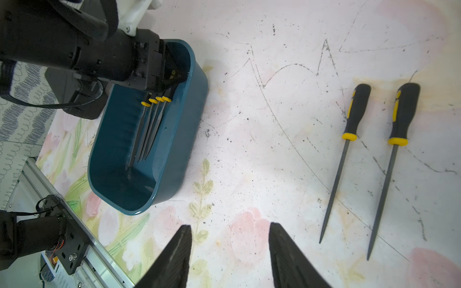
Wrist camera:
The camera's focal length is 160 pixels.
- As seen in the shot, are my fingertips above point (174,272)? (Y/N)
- Y.
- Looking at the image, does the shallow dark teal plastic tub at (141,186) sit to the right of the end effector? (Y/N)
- N.
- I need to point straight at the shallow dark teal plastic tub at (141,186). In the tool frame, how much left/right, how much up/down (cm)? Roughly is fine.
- 16 cm to the left and 11 cm down.
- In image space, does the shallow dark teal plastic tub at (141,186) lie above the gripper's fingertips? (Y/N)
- Y.
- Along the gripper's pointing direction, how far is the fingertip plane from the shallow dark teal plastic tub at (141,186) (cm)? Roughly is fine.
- Approx. 17 cm.
